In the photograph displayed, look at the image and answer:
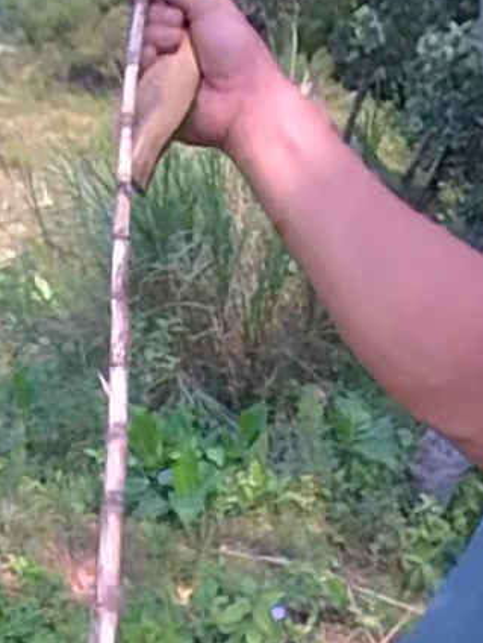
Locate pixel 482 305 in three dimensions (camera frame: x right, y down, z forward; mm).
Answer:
(137, -10, 499)

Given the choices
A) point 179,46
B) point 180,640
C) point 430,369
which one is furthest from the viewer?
point 180,640

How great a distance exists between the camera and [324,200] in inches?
20.96

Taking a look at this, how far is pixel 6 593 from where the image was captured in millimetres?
2751

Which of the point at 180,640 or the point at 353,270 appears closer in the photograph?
the point at 353,270

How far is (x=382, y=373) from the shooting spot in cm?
50.9

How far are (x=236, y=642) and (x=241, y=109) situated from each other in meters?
1.463

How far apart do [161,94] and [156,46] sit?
3.3 cm

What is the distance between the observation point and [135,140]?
49.9 centimetres

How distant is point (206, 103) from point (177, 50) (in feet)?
0.131

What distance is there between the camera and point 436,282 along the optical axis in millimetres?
518

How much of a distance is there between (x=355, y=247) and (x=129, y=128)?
0.154m

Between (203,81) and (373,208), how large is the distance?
0.132 m

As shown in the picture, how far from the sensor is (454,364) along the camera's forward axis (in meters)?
0.488

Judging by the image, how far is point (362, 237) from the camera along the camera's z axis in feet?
1.755

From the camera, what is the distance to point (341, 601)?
7.084ft

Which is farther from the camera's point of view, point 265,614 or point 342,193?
point 265,614

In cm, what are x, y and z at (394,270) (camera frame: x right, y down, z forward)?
(9.2, -3.1, 52.8)

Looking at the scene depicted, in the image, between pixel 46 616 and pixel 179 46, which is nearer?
pixel 179 46

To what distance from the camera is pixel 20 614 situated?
2663 millimetres

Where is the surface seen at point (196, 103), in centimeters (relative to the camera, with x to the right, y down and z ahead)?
(-2.8, -13.6, 53.7)

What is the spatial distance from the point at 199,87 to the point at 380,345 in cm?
19.7

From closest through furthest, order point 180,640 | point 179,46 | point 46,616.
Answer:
point 179,46, point 180,640, point 46,616
